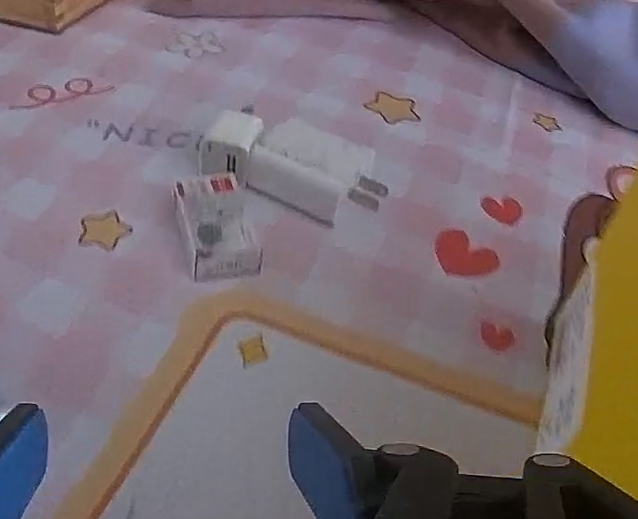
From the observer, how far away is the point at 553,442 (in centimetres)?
24.3

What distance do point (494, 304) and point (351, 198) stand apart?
92mm

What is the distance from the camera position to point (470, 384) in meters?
0.286

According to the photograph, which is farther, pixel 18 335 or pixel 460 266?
pixel 460 266

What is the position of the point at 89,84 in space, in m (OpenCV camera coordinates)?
(-0.140, -0.110, 0.402)

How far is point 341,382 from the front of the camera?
278 millimetres

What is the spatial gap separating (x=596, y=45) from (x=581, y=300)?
0.746 feet

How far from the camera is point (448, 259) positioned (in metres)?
0.337

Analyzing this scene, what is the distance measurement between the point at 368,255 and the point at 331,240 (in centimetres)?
2.0

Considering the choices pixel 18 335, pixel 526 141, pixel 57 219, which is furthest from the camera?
pixel 526 141

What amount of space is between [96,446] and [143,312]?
67 millimetres

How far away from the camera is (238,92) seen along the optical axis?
0.413 m

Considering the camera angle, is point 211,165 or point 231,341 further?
point 211,165

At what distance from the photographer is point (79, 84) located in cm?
40.0

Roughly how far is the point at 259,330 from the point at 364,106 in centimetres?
18.7

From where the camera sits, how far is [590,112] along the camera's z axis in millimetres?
463

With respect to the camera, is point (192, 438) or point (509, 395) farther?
point (509, 395)

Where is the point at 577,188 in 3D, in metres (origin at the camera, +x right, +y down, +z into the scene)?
(0.158, -0.041, 0.395)

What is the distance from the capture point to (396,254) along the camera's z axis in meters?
0.333

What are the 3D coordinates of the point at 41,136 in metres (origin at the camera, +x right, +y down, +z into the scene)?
(-0.153, -0.070, 0.359)

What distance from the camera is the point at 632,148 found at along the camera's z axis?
43.8cm

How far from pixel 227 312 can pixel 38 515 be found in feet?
0.387

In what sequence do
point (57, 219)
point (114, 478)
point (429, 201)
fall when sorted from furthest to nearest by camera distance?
point (429, 201), point (57, 219), point (114, 478)
